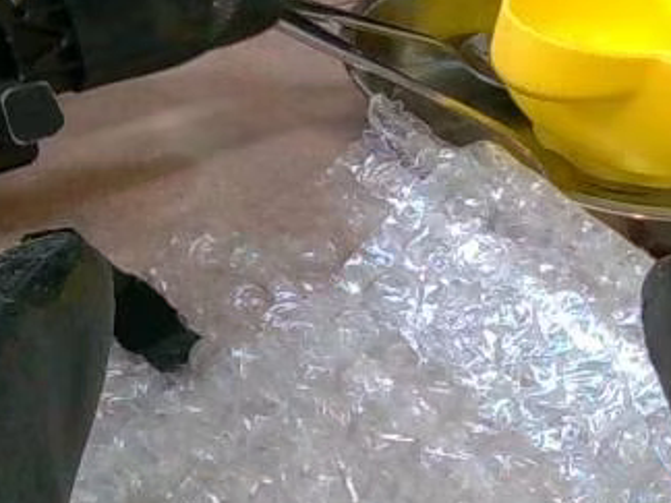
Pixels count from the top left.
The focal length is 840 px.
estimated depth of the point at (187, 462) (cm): 15.3
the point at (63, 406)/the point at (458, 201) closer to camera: point at (63, 406)
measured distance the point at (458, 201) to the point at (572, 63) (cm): 6.8
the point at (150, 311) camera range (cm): 19.7
